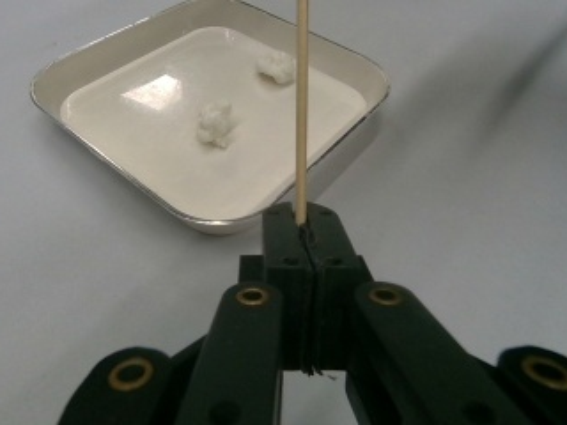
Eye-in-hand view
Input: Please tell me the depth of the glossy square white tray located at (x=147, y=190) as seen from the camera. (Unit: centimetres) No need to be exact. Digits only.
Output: 15
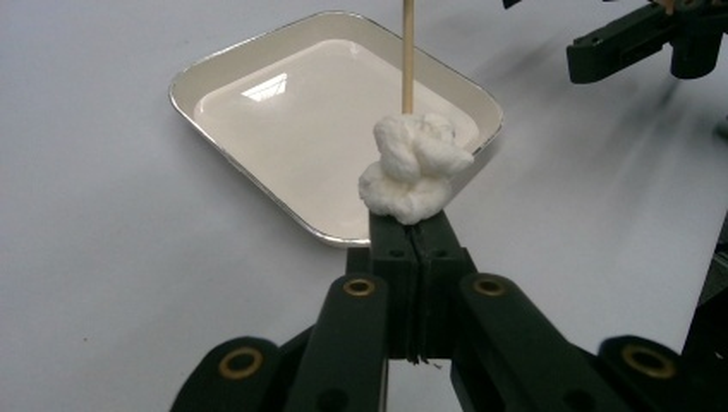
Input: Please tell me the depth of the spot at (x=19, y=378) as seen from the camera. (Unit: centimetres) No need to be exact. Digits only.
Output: 13
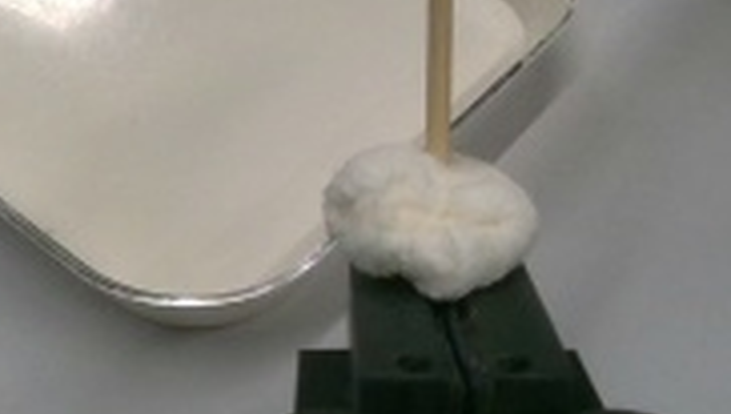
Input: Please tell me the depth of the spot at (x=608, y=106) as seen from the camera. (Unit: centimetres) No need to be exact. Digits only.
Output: 22
